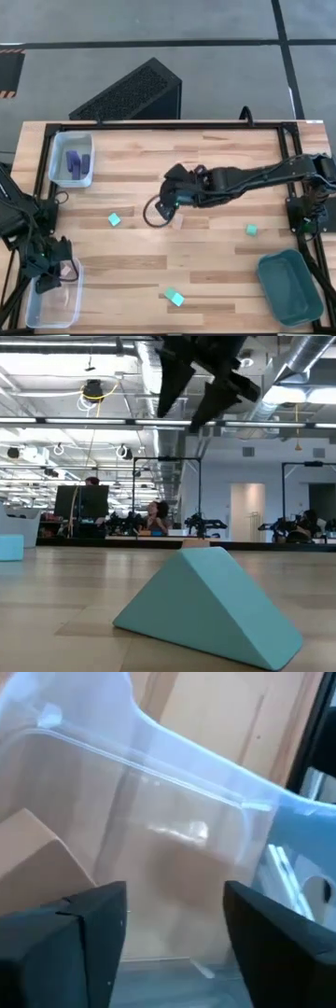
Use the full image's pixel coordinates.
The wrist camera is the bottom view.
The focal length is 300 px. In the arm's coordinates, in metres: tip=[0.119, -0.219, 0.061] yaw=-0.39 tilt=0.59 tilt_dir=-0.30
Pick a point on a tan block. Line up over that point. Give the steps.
Tan block: at (23, 867)
Spot straight below the gripper: (95, 847)
Offset right in the picture ≈ -0.048 m
Offset up in the picture ≈ 0.020 m (measured parallel to the ground, though from here the point appears below the landing spot)
Picture right, in the arm's axes = (cos(yaw), sin(yaw)) = (cos(-0.39), sin(-0.39)) = (0.925, -0.380)
Picture up, in the arm's axes = (-sin(yaw), cos(yaw)) = (0.380, 0.925)
Move = offset right × picture right + offset up × picture up = -0.048 × (0.925, -0.380) + 0.020 × (0.380, 0.925) = (-0.037, 0.037) m
Goal = tip + move = (0.119, -0.219) + (-0.037, 0.037) = (0.082, -0.182) m
Length of the move = √((-0.037)² + 0.037²) = 0.052 m
Lined up already (within 0.02 m)? 0.052 ≥ 0.02, so no
